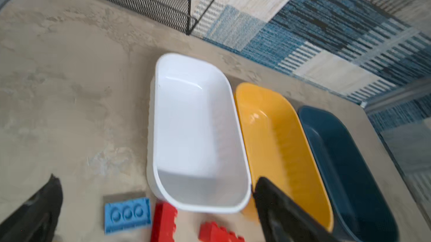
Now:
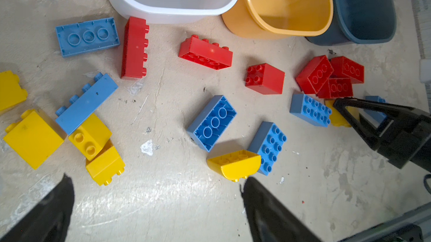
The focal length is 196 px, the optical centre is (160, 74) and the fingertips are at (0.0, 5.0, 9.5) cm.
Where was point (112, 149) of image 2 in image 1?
out of view
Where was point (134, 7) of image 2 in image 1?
[168, 201]
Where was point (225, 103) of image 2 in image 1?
out of view
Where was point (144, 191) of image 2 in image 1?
out of view
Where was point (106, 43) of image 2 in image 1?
[140, 222]
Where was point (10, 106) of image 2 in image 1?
out of view
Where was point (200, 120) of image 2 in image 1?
out of view
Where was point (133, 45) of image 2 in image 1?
[163, 232]
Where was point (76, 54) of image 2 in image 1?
[115, 231]
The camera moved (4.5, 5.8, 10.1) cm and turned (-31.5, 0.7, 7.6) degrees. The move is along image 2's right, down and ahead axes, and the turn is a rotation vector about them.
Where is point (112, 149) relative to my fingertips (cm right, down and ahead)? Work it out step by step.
Match in image 1: out of view, so can't triangulate
Estimated depth ≈ 20.0 cm
Right of the camera ≈ -5.0 cm
Down from the camera ≈ 7.2 cm
Offset = (right, down, depth) - fingertips = (-5.0, 7.2, 20.0) - (0.0, 5.0, 9.5) = (-5.0, 2.2, 10.5) cm
Between the fingers? no
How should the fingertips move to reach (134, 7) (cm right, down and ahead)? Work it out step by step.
Match in image 1: (168, 201)
Lens distortion: small, but non-square pixels can throw off triangulation
Estimated depth ≈ 19.1 cm
Right of the camera ≈ -2.6 cm
Down from the camera ≈ -6.2 cm
Offset = (right, down, depth) - fingertips = (-2.6, -6.2, 19.1) - (0.0, 5.0, 9.5) = (-2.6, -11.2, 9.6) cm
Between the fingers? no
